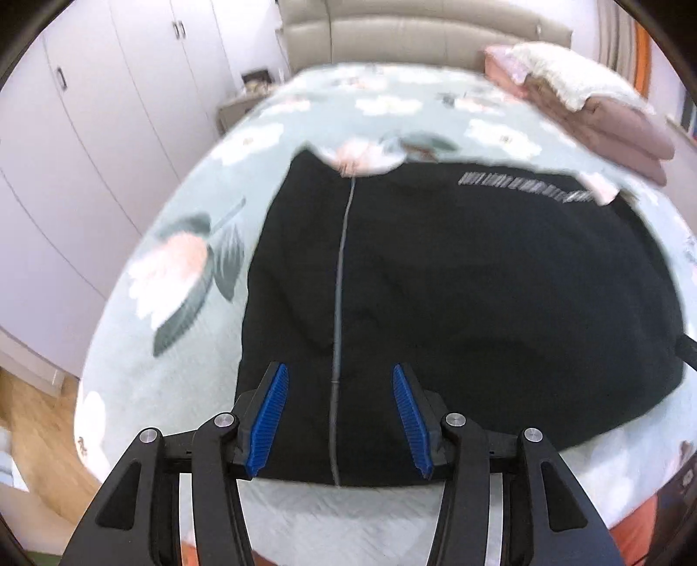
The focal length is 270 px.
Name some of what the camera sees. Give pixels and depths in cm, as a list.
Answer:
- black garment (435, 304): 15.6 cm
- floral bedspread (183, 270): 32.0 cm

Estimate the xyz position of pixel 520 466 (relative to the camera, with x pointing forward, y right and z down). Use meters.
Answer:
(0.053, 0.051, 0.049)

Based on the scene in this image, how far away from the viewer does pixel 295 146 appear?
0.482 m

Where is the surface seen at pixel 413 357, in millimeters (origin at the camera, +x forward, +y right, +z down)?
(148, 40, 34)

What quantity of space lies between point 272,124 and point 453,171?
0.602 m

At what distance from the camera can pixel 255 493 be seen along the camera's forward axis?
0.167 metres

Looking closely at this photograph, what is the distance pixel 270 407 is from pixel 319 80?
132.9 cm

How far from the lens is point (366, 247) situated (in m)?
0.191

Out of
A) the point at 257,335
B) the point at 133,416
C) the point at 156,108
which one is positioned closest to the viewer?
the point at 257,335

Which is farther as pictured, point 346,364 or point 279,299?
point 279,299

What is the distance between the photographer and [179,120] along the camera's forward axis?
1.015 meters

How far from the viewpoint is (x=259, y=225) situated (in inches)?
13.65

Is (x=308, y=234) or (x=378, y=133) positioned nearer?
(x=308, y=234)

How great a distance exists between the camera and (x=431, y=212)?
194 mm

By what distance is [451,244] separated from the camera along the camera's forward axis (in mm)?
173

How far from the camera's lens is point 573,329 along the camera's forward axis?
0.125 m

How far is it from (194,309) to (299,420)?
0.212 m

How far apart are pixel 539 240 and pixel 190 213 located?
0.493m
